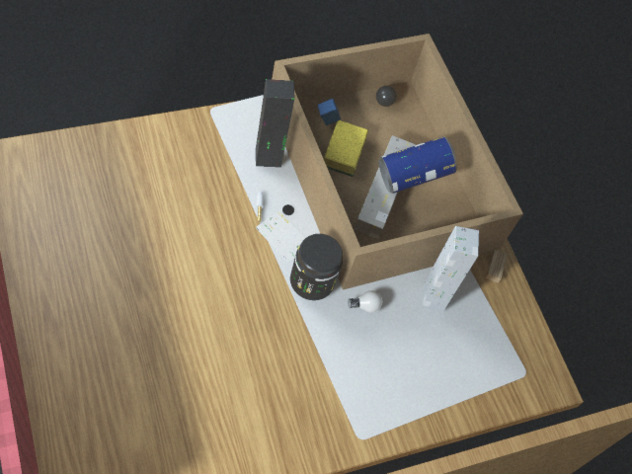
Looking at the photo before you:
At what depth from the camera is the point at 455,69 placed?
2.877 metres

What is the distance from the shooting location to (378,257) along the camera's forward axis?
4.695 feet

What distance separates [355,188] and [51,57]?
1437mm

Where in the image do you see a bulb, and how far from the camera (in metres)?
[366, 301], 1.459 metres

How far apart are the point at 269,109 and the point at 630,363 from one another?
1460mm

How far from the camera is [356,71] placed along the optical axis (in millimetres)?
1656

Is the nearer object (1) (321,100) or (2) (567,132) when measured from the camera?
(1) (321,100)

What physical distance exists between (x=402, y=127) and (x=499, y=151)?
1126mm

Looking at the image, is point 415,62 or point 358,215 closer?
point 358,215

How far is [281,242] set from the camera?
1526mm

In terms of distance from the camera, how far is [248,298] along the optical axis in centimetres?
146.7

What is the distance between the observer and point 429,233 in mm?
1436

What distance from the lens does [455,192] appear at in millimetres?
1628

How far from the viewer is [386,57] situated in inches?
65.00

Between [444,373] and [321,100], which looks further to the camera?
[321,100]

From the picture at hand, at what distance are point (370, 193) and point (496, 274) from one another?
25.6 centimetres

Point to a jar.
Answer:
(316,267)

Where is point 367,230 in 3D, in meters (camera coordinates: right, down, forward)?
(0.089, -0.011, 1.542)

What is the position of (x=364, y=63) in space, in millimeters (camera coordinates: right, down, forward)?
(89, -317, 1644)
